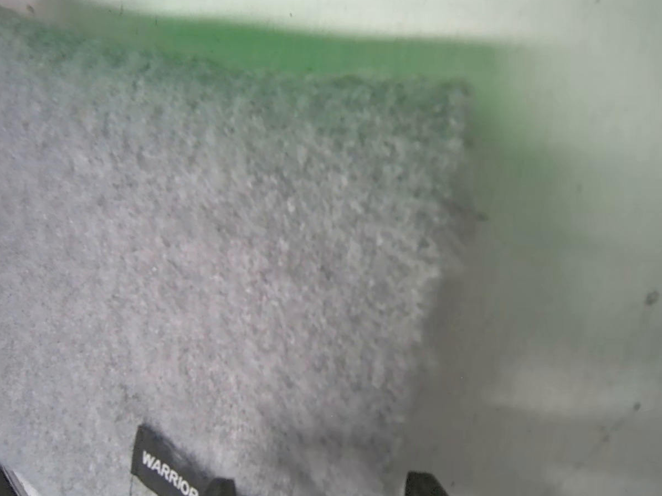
Query: distance from camera to the surface at (x=499, y=300)?
A. 4.8 cm
B. 9.8 cm
C. 19.9 cm
Result: B. 9.8 cm
Query: how much further is the surface at (x=45, y=474) than the surface at (x=613, y=30) from the cam
A. 27.9 cm
B. 14.7 cm
C. 53.0 cm
D. 7.8 cm
Result: D. 7.8 cm
Query: Give me the range from the camera to the surface at (x=221, y=430).
A. 10.7 cm
B. 5.0 cm
Result: A. 10.7 cm
Query: What's the as-the-crow-flies distance from the surface at (x=613, y=30) to the surface at (x=442, y=30)?
A. 5.5 cm
B. 3.3 cm
Result: B. 3.3 cm
Query: What's the depth of the surface at (x=442, y=30) in this frame?
A. 5.2 cm
B. 1.4 cm
C. 9.9 cm
D. 2.7 cm
Result: C. 9.9 cm
Query: Estimate depth: the surface at (x=96, y=154).
A. 25.8 cm
B. 11.9 cm
Result: B. 11.9 cm
Query: So how far away from us is the surface at (x=576, y=456) in this picture?
A. 2.5 cm
B. 9.3 cm
C. 4.8 cm
Result: B. 9.3 cm
Query: What is the direct line distance between the surface at (x=96, y=154) and the surface at (x=499, y=300)?
A. 19.7 cm
B. 30.0 cm
C. 8.5 cm
D. 13.0 cm
Result: D. 13.0 cm
